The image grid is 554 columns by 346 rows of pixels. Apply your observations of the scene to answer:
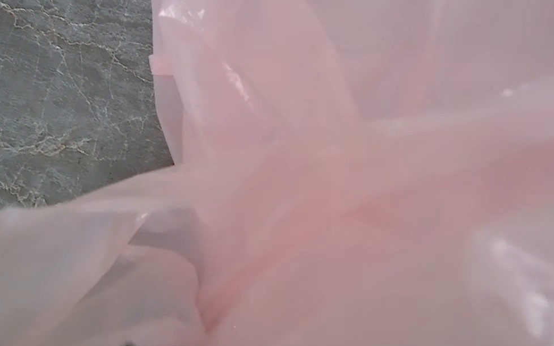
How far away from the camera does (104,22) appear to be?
0.610ft

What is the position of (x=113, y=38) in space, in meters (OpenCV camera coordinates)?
(-0.088, -0.068, 0.186)

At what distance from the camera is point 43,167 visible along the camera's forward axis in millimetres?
168

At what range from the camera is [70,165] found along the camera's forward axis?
0.17 metres

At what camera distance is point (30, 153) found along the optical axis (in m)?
0.17

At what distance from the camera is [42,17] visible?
176 mm

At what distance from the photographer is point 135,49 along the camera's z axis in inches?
7.44

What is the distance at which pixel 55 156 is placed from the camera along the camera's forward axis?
0.17 metres

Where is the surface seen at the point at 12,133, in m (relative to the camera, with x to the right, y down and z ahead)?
(-0.130, -0.017, 0.165)

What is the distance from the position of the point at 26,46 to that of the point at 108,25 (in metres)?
0.04

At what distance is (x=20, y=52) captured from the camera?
0.17 metres

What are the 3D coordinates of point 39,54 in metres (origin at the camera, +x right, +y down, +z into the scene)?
(-0.124, -0.057, 0.173)

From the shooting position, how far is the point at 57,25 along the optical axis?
178 millimetres
